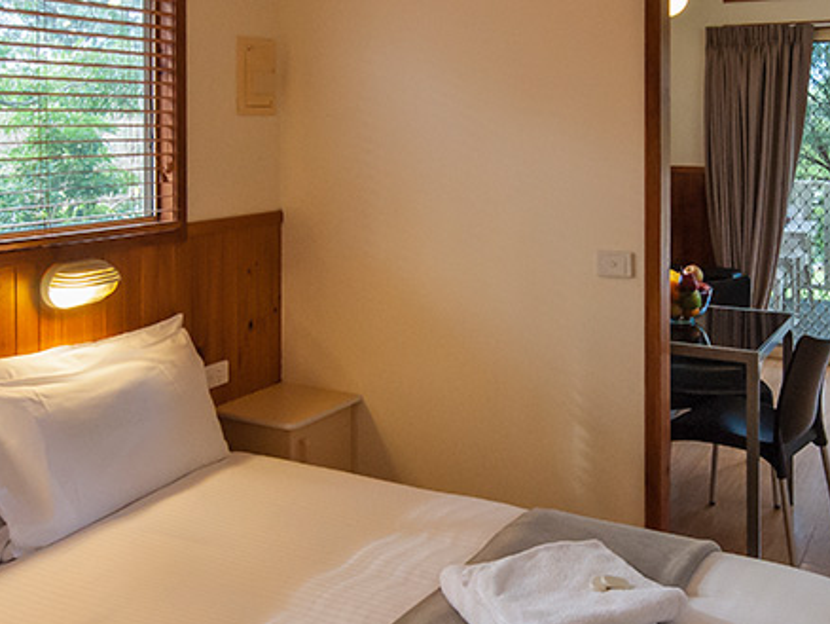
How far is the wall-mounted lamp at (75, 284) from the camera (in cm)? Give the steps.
Edge pixels: (39, 290), (121, 278)
Actual size ≈ 22.6 cm
Apparent size = √((121 − 39)² + (290 − 278)²) = 83 px
Focal length ≈ 1060 px
Distance from the camera = focal length × actual size / apparent size = 1060 × 22.6 / 83 = 288.6 cm
